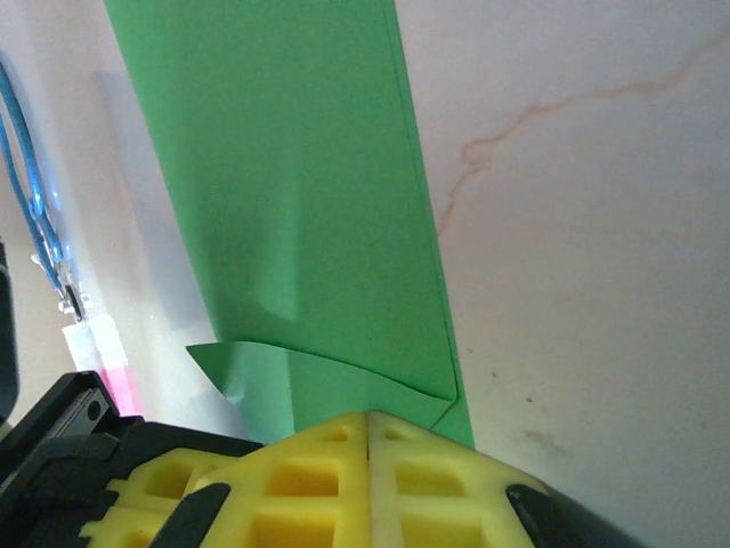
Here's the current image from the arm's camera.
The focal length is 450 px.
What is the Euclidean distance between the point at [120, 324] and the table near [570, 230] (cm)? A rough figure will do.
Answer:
34 centimetres
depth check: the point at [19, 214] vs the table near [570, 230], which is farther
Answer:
The point at [19, 214]
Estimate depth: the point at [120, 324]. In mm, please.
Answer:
319 millimetres
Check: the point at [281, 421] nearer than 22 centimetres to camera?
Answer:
Yes
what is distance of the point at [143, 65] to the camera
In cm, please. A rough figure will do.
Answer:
13 centimetres
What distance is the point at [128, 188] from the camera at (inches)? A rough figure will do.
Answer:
8 inches
